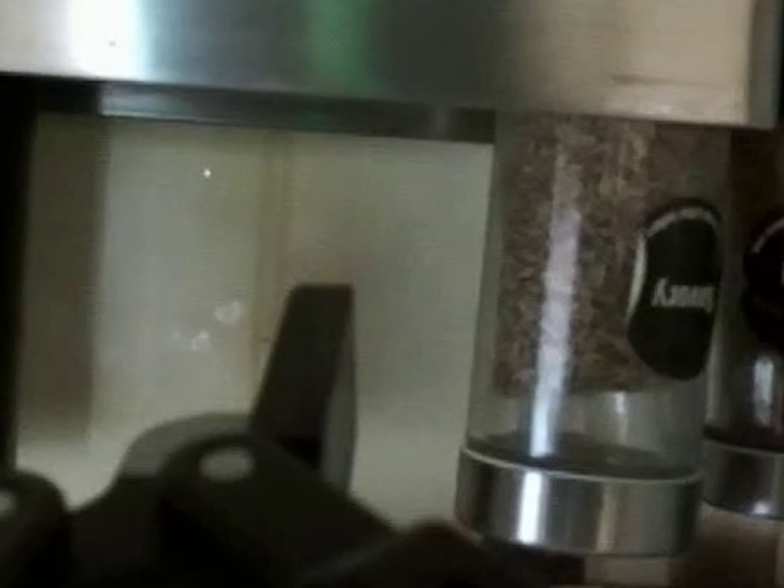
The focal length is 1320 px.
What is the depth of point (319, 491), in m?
0.111
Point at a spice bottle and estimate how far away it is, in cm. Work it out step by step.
Location: (608, 186)
Edge pixels: (572, 550), (618, 122)
Span in pixels = √((618 - 572)² + (550 - 122)²) = 430 px
True span ≈ 7.5 cm
Distance from the camera = focal length × true span / span in pixels = 1320 × 7.5 / 430 = 23.0 cm
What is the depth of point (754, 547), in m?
0.309
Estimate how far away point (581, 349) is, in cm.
23.0
